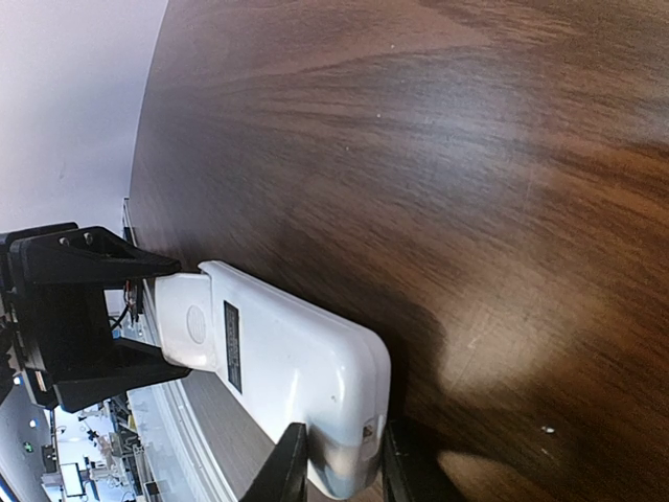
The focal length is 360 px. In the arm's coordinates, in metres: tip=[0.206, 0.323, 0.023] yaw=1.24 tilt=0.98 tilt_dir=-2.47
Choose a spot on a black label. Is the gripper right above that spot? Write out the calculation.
Black label: pixel (231, 311)
Spot straight below the gripper: (375, 427)
Offset right in the picture ≈ -0.056 m
Offset up in the picture ≈ 0.033 m
Picture right, in the arm's axes = (cos(yaw), sin(yaw)) = (cos(1.24), sin(1.24)) = (0.325, 0.946)
Picture up, in the arm's axes = (-sin(yaw), cos(yaw)) = (-0.946, 0.325)
Move = offset right × picture right + offset up × picture up = -0.056 × (0.325, 0.946) + 0.033 × (-0.946, 0.325) = (-0.049, -0.042) m
New position = tip + move = (0.206, 0.323) + (-0.049, -0.042) = (0.157, 0.281) m
Distance to move = √((-0.049)² + (-0.042)²) = 0.065 m
Lined up (within 0.02 m)? 0.065 ≥ 0.02, so no
